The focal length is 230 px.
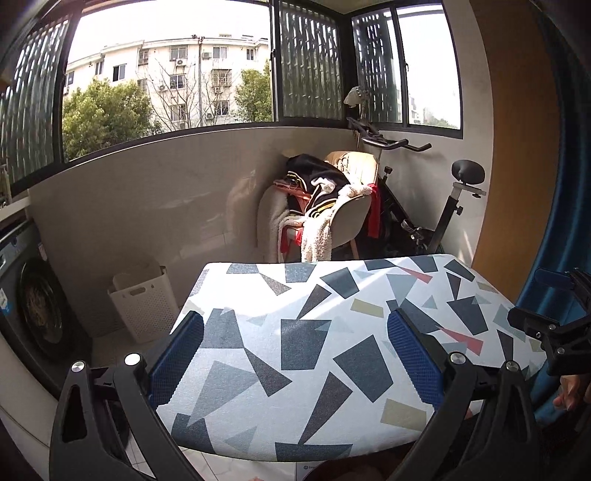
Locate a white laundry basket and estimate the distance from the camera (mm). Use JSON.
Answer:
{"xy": [142, 300], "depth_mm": 911}

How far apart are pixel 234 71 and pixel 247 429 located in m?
1.771

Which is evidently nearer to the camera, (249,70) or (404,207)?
(249,70)

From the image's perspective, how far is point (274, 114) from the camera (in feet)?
4.630

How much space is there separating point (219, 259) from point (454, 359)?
140.0cm

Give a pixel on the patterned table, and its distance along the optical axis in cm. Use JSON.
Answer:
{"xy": [296, 315], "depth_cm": 53.8}

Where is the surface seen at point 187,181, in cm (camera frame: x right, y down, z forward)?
(-57.2, -34.6, 108.6)

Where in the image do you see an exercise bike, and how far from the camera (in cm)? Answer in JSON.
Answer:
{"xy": [445, 219], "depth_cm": 106.8}

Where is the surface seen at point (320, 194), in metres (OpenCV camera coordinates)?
(0.136, -0.268, 1.151)

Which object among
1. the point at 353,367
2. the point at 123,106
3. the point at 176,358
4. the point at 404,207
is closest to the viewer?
the point at 176,358

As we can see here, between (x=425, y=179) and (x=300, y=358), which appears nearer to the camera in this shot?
(x=300, y=358)

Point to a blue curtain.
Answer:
[554, 222]

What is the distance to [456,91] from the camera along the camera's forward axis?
96.5 centimetres

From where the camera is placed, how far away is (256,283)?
663mm

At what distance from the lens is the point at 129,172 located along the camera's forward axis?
875 mm

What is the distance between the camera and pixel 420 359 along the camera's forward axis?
0.249 ft

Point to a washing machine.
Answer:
[33,307]

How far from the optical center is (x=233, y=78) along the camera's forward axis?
1197 mm

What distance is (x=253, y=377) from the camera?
1.232ft

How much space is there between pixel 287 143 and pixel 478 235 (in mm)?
1391

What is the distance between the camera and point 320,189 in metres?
1.159

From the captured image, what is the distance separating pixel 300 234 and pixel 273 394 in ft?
2.830
